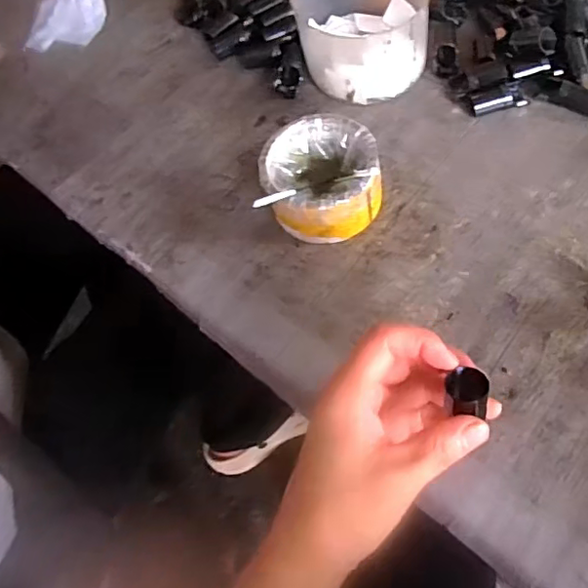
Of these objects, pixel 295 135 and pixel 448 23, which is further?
pixel 448 23

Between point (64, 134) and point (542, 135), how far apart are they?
420 mm

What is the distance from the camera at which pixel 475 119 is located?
448mm

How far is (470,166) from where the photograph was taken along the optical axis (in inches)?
17.05

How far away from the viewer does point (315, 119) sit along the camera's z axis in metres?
0.42

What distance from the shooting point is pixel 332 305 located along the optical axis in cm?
40.8

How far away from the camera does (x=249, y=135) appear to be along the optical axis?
492mm

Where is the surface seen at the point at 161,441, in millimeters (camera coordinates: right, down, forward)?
(-224, 254, 1122)

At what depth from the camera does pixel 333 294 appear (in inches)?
16.21

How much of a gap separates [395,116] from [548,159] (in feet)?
0.44

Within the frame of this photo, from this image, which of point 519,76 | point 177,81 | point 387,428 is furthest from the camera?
point 177,81

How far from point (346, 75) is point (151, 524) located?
94.4cm

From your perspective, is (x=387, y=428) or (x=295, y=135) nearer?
(x=387, y=428)

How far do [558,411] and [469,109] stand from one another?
0.829ft

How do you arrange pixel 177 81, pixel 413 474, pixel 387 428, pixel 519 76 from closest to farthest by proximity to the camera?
pixel 413 474 < pixel 387 428 < pixel 519 76 < pixel 177 81

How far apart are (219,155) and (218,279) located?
0.400 feet

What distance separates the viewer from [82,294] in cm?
83.3

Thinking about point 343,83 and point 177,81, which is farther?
point 177,81

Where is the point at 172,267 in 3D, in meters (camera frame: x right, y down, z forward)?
(-0.086, -0.023, 0.443)

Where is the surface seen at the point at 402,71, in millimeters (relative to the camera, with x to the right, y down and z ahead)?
(93, -192, 457)

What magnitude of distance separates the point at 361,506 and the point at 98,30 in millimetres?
527

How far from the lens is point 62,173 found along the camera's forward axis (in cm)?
51.0

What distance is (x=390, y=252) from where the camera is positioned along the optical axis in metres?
0.41
